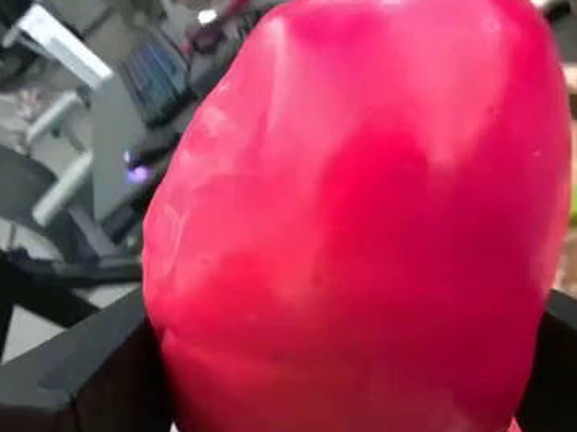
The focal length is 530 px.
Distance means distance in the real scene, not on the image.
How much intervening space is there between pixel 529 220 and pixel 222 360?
45 mm

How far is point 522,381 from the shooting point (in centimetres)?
8.1

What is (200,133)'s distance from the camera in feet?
0.258

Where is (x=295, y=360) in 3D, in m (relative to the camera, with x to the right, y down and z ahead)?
(0.001, 0.019, 0.070)

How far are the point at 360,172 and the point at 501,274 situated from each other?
2.4 cm

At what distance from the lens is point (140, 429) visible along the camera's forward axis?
7.7 centimetres

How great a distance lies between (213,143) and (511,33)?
43 millimetres

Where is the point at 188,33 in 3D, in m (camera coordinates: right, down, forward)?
(-0.202, -0.373, 1.048)

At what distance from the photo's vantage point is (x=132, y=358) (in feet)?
0.240

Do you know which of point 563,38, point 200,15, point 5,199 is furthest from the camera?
point 5,199

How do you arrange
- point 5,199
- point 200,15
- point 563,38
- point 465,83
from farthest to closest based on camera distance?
point 5,199
point 200,15
point 563,38
point 465,83

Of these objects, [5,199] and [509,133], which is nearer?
[509,133]

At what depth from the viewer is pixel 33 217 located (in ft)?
4.898

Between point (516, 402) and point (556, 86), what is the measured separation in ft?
0.158

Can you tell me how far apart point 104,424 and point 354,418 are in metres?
0.033

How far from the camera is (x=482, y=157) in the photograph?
0.064 meters

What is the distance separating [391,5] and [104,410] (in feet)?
0.206

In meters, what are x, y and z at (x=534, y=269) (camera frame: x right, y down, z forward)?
(0.034, 0.007, 0.072)

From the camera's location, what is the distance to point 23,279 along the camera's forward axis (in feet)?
1.935

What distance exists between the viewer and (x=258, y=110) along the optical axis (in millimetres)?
70

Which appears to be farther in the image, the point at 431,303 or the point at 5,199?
the point at 5,199

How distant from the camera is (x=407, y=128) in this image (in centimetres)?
6.3

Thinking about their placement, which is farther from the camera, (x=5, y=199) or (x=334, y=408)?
(x=5, y=199)
